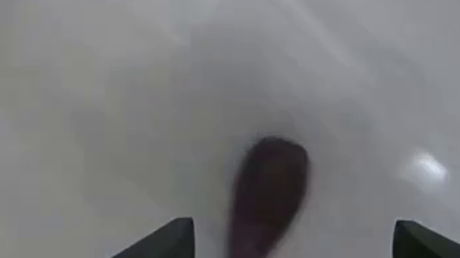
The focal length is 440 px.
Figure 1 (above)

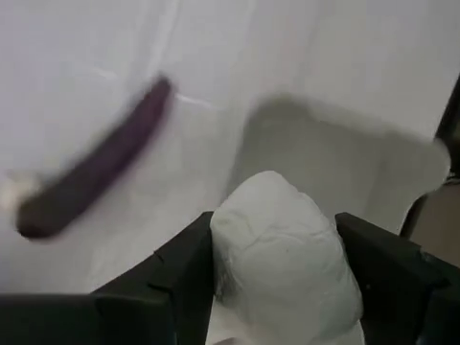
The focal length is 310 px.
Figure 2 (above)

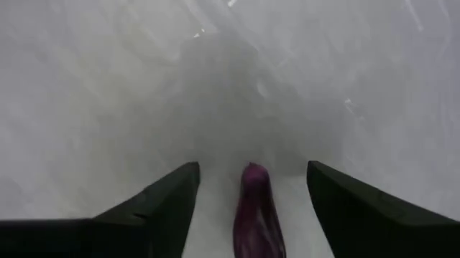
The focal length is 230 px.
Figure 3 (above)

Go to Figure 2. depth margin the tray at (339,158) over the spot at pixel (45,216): 38 mm
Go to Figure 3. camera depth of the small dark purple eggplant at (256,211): 104 mm
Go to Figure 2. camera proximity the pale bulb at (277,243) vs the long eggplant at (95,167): the pale bulb
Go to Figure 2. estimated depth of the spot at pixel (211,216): 99 mm
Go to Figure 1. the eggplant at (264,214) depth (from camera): 134 mm
